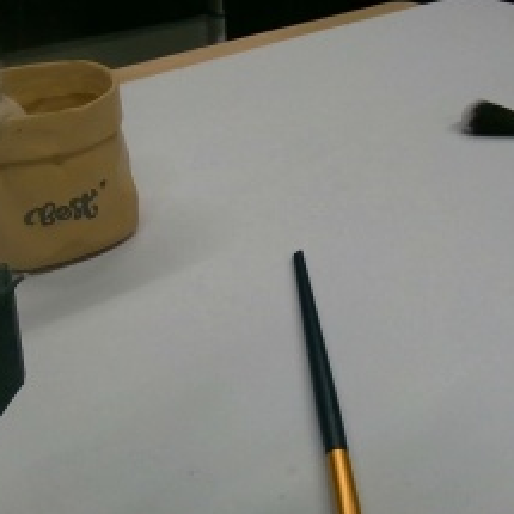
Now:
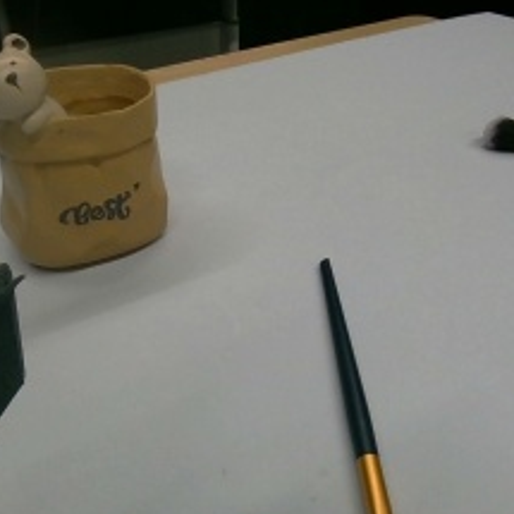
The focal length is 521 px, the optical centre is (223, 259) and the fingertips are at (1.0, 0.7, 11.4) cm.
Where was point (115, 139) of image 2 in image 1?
[77, 137]
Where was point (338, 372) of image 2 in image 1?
[309, 366]
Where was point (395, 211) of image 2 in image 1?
[372, 200]
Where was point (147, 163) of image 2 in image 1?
[112, 160]
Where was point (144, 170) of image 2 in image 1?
[110, 168]
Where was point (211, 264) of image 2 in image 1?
[184, 260]
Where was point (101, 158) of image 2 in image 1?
[63, 157]
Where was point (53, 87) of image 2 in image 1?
[13, 85]
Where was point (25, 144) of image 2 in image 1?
out of view
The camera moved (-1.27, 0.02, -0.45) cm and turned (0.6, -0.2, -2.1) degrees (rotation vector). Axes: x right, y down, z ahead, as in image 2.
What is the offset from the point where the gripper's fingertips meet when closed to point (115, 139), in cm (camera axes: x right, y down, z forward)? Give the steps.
In image 1: (77, 137)
Lens distortion: small
With the camera's turn undone = (77, 137) rotated by (-0.6, 0.2, 2.1) degrees = (84, 138)
Disparity in x = 84 - 115 = -31 px
Pixels from centre = 84 - 223 = -139 px
Depth = (focal length · move right - pixels from centre · move ahead) / disparity = (521 · (-1.27) - (-139) · (-0.45)) / (-31) = (-661.67 - 62.55) / (-31) = -724.22 / (-31) = 23.4 cm
Right of the camera = (x - centre x) · depth / focal length = (115 - 223) · 23.4 / 521 = -4.9 cm
Down from the camera = (y - centre y) · depth / focal length = (139 - 259) · 23.4 / 521 = -5.4 cm
Offset = (right, down, depth) - fingertips = (-4.9, -5.4, 23.4) - (1.0, 0.7, 11.4) = (-5.9, -6.1, 12.0) cm
Would the fingertips close on that exact spot? no
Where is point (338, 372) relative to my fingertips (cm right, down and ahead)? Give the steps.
In image 1: (309, 366)
Lens distortion: small
With the camera's turn undone = (309, 366) rotated by (-0.6, 0.2, 2.1) degrees = (307, 375)
Disparity in x = 307 - 338 = -31 px
Pixels from centre = 307 - 223 = 84 px
Depth = (focal length · move right - pixels from centre · move ahead) / disparity = (521 · (-1.27) - 84 · (-0.45)) / (-31) = (-661.67 - (-37.8)) / (-31) = -623.87 / (-31) = 20.1 cm
Right of the camera = (x - centre x) · depth / focal length = (338 - 223) · 20.1 / 521 = 4.4 cm
Down from the camera = (y - centre y) · depth / focal length = (372 - 259) · 20.1 / 521 = 4.4 cm
Offset = (right, down, depth) - fingertips = (4.4, 4.4, 20.1) - (1.0, 0.7, 11.4) = (3.4, 3.7, 8.7) cm
Would the fingertips close on that exact spot? no
